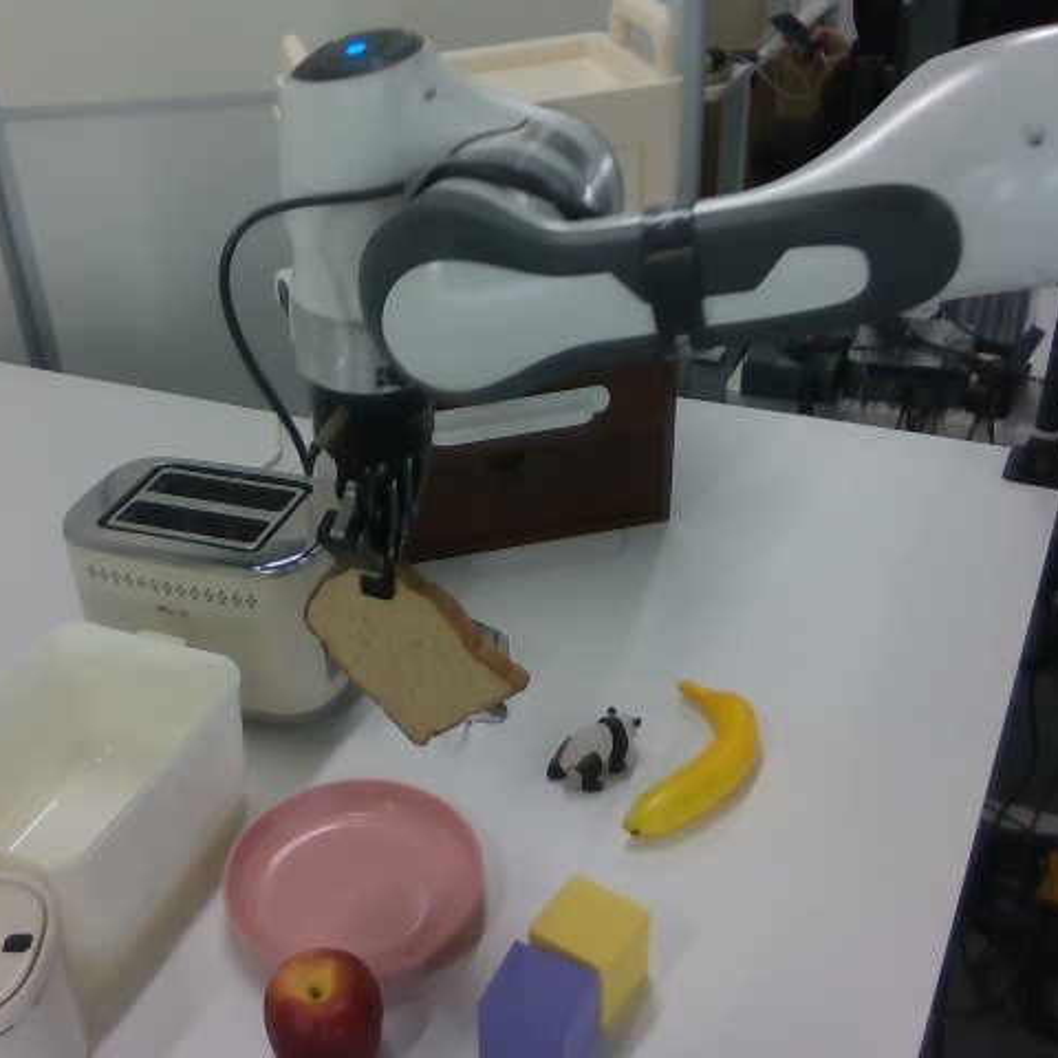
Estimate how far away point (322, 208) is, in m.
0.69
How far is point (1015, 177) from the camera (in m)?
0.55
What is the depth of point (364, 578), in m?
0.88
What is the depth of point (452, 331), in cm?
60.4
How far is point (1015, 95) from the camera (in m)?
0.55
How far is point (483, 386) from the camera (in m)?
0.63
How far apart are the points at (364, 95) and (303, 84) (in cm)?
3.4
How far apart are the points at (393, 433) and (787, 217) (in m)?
0.29
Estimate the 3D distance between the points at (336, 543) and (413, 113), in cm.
26.4
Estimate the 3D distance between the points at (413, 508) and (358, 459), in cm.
10.4
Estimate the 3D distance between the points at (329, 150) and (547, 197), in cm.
11.8
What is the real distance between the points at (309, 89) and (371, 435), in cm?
20.4
